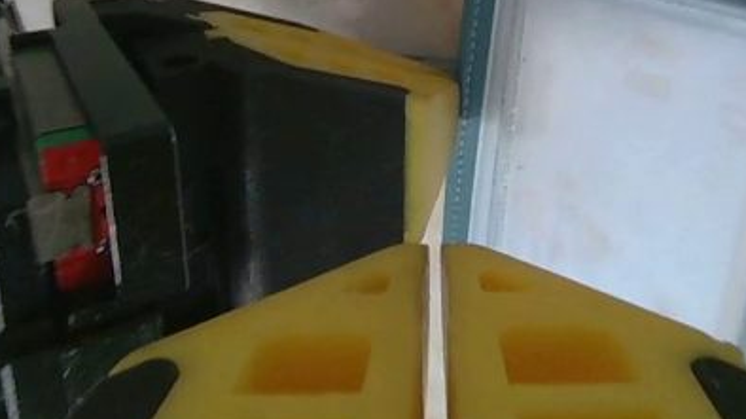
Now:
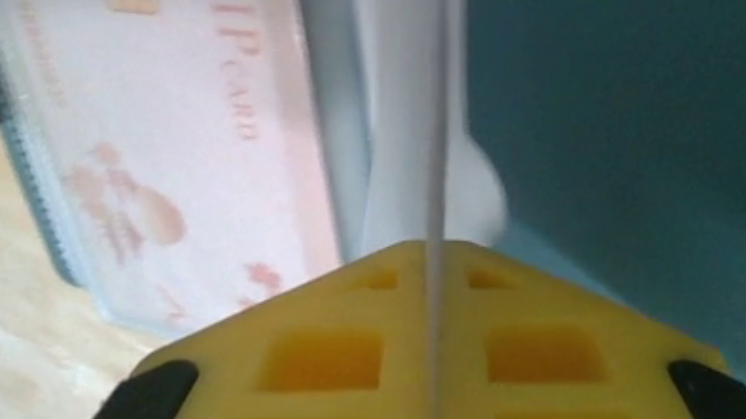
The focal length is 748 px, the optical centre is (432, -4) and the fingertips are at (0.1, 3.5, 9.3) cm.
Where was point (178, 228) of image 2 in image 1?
[603, 253]
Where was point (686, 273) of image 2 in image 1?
out of view
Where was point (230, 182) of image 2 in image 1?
[672, 234]
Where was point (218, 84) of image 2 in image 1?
[697, 160]
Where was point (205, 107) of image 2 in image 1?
[677, 172]
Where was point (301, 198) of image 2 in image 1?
[734, 262]
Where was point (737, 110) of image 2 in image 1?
out of view
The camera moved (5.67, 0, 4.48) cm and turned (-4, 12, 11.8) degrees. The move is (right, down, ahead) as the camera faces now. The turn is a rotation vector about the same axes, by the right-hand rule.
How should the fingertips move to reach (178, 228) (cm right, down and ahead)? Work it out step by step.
Match in image 1: (603, 253)
Lens distortion: small
Without the rotation = (603, 253) rotated by (4, -12, -11.8) degrees = (484, 167)
Shift in x = 484 - 178 = 306 px
Pixels from centre = 484 - 432 = 52 px
Depth = (focal length * move right - pixels from centre * move ahead) / shift = (748 * 5.67 - 52 * 4.48) / 306 = (4241.16 - 232.96) / 306 = 4008.2 / 306 = 13.1 cm
Right of the camera = (x - centre x) * depth / focal length = (178 - 432) * 13.1 / 748 = -4.4 cm
Down from the camera = (y - centre y) * depth / focal length = (228 - (-4)) * 13.1 / 748 = 4.1 cm
Offset = (right, down, depth) - fingertips = (-4.4, 4.1, 13.1) - (0.1, 3.5, 9.3) = (-4.5, 0.6, 3.8) cm
Between the fingers? no
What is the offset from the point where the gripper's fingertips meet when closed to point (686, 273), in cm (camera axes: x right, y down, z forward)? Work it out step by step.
Match in image 1: out of view, so can't triangulate
Depth by eye ~ 10.1 cm
Right of the camera = (x - centre x) * depth / focal length = (686 - 432) * 10.1 / 748 = 3.4 cm
Down from the camera = (y - centre y) * depth / focal length = (273 - (-4)) * 10.1 / 748 = 3.7 cm
Offset = (right, down, depth) - fingertips = (3.4, 3.7, 10.1) - (0.1, 3.5, 9.3) = (3.3, 0.2, 0.8) cm
Between the fingers? maybe
